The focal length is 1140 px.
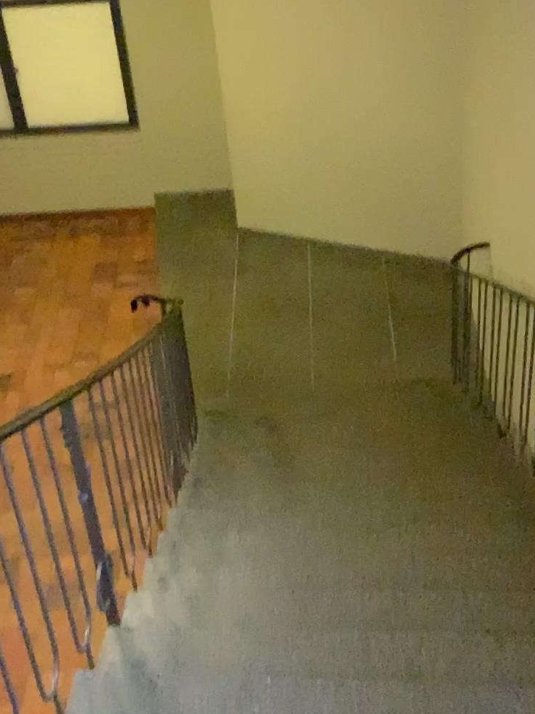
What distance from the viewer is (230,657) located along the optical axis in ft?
10.8

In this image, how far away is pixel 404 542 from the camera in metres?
4.30

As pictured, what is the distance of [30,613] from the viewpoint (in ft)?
9.24

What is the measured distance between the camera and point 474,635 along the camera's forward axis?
11.1 feet

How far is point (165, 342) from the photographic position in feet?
16.3

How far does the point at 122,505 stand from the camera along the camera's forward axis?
13.3ft
